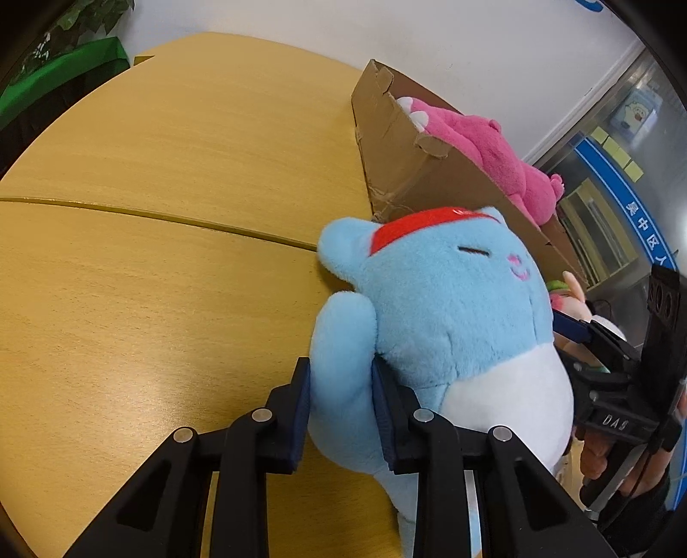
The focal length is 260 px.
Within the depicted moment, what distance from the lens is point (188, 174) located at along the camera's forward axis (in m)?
0.154

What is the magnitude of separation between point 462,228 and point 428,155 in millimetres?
84

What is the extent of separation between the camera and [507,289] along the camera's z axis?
92 mm

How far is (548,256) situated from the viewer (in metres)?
0.251

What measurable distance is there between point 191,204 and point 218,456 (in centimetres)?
15.0

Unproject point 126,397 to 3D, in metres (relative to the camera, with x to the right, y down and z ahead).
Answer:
(-0.100, 0.048, 0.087)

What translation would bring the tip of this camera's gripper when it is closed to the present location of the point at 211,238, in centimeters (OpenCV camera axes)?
(-7.7, -6.9, 1.3)

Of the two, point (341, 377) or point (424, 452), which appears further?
point (341, 377)

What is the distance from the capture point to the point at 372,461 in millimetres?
94

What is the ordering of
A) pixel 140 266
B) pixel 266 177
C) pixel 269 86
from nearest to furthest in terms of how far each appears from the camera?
pixel 140 266 < pixel 266 177 < pixel 269 86

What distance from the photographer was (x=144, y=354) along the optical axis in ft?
0.329

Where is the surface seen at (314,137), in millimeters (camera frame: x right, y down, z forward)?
(-26, -169, 244)

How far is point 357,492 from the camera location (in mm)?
114

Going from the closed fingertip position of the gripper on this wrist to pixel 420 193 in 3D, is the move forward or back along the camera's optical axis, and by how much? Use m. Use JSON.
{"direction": "forward", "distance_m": 0.053}

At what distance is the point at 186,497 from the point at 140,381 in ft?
0.252

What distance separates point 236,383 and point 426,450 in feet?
0.304

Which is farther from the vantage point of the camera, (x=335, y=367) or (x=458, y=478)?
(x=335, y=367)

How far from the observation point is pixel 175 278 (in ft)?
0.406

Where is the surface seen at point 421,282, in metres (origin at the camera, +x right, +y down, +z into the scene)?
(0.031, -0.005, 0.096)

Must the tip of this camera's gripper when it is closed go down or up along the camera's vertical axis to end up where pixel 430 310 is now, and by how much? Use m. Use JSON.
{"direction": "up", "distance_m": 0.029}

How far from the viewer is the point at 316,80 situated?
1.195 ft

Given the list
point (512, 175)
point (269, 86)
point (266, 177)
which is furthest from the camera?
point (512, 175)

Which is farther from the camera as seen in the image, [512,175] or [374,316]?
[512,175]

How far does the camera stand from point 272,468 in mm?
61

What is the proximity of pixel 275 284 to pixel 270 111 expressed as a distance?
222mm

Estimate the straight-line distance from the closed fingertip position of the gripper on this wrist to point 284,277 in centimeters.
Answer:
6.1

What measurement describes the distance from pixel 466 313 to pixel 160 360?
136 millimetres
